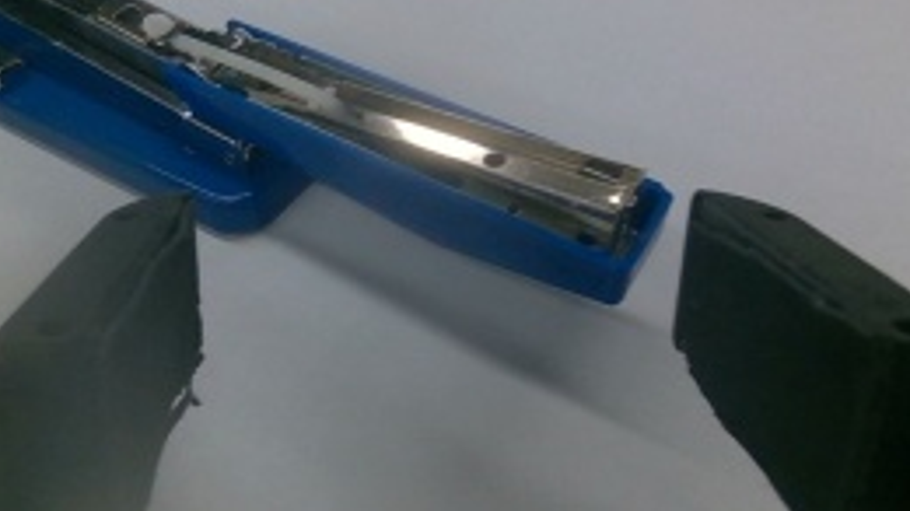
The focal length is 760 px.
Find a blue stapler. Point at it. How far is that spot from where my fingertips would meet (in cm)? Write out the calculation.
Where the fingertips would meet: pixel (430, 235), depth ≈ 11.2 cm
Blue stapler: pixel (225, 113), depth ≈ 17.6 cm
Forward = object depth − fingertip depth = 17.6 − 11.2 = 6.4 cm
Right of the fingertips ≈ -4.2 cm
Down from the fingertips ≈ -2.4 cm
Straight-line distance = √(forward² + right² + down²) = √(6.4² + (-4.2)² + (-2.4)²) = 8.0 cm
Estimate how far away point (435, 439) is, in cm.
14.6
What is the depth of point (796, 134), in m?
0.20
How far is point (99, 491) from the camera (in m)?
0.07
